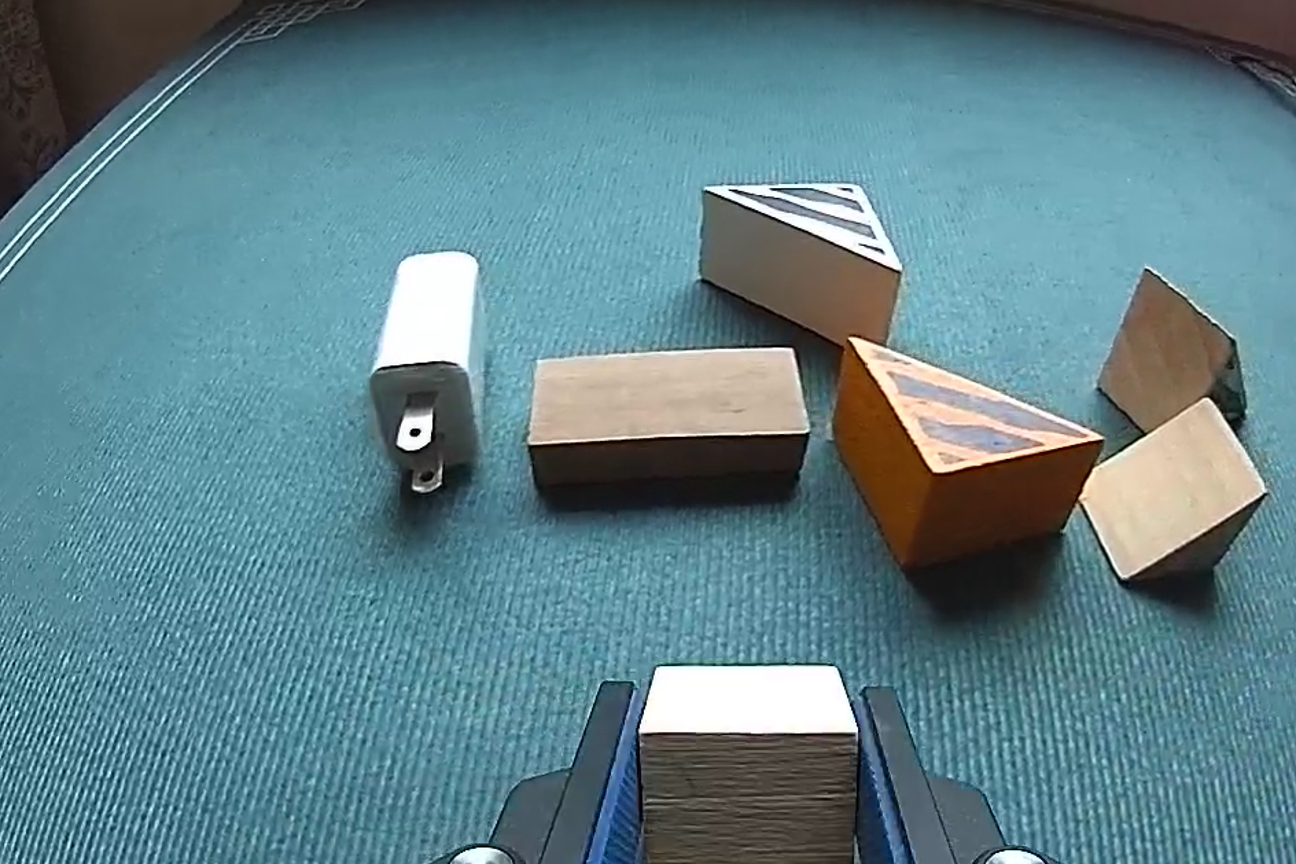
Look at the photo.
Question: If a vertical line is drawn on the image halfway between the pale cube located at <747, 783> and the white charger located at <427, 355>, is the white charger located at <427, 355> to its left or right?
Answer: Left.

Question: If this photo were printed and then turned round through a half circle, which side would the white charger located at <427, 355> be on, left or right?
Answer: Right.

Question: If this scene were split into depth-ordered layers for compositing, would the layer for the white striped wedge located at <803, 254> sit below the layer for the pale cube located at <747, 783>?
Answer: Yes.

